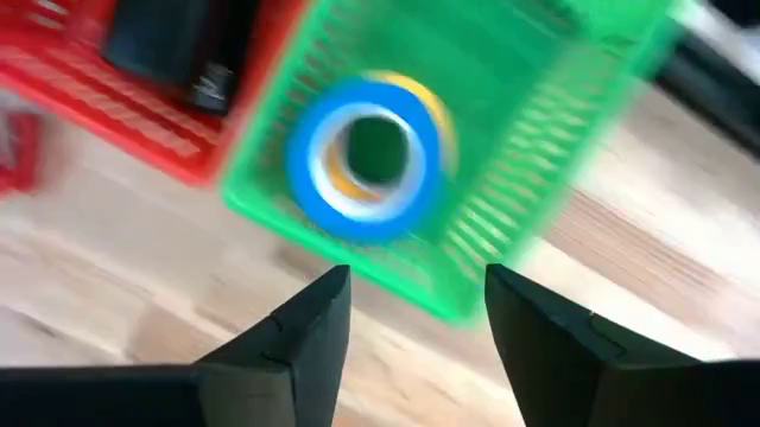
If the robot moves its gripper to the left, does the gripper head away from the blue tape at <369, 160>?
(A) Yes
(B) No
B
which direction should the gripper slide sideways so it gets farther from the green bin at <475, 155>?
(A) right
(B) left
B
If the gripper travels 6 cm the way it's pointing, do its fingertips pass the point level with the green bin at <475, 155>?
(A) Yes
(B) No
B
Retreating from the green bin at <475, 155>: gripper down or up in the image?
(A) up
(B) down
B
